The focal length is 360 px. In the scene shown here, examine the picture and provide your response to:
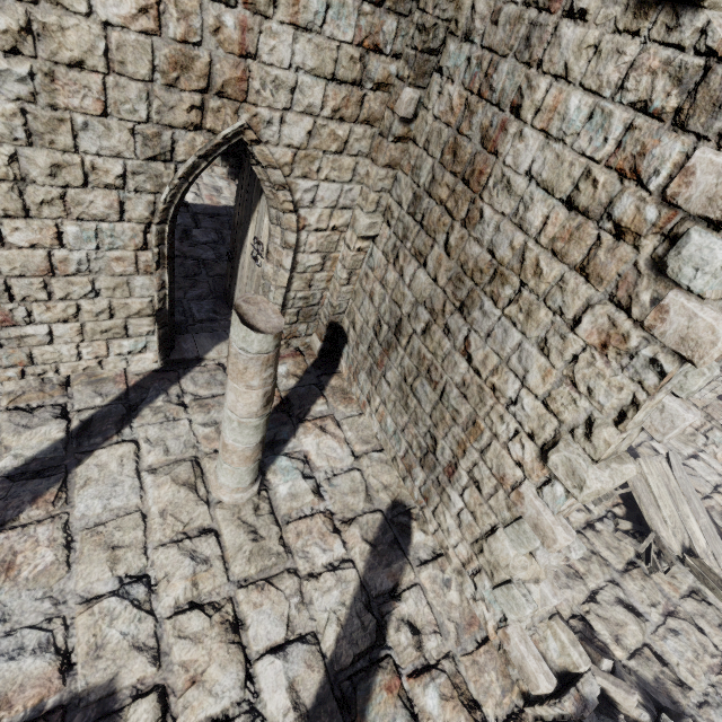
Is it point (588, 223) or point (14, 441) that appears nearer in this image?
point (588, 223)

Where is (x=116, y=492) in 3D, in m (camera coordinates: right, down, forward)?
(-3.41, 1.83, 5.04)

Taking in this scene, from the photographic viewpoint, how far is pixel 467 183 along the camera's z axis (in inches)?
181

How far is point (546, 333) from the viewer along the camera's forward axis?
152 inches

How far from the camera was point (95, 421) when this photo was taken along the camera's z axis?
18.7 feet

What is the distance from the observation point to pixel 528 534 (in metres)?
4.32

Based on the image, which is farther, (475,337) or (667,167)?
(475,337)

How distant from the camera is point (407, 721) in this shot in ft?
13.9

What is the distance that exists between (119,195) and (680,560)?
37.6ft

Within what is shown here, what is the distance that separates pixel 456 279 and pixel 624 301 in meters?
2.05

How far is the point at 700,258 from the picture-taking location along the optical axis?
2.70 m

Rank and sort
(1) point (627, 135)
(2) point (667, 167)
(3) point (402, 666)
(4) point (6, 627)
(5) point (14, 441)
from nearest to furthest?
1. (2) point (667, 167)
2. (1) point (627, 135)
3. (4) point (6, 627)
4. (3) point (402, 666)
5. (5) point (14, 441)

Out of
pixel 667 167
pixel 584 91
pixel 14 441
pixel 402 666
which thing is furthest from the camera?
pixel 14 441

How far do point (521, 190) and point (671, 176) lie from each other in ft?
4.54

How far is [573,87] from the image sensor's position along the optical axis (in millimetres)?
3438

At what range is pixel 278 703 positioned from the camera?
401 cm

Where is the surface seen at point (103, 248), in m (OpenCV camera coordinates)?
(-3.59, -1.56, 5.03)

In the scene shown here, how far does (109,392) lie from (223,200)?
8.57 m

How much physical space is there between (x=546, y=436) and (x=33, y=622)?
594 centimetres

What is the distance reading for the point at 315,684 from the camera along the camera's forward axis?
422 cm

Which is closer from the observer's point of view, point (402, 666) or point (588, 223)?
point (588, 223)

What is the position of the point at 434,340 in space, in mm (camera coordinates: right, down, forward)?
(1085, -306, 5301)

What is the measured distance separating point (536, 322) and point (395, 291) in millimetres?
2584
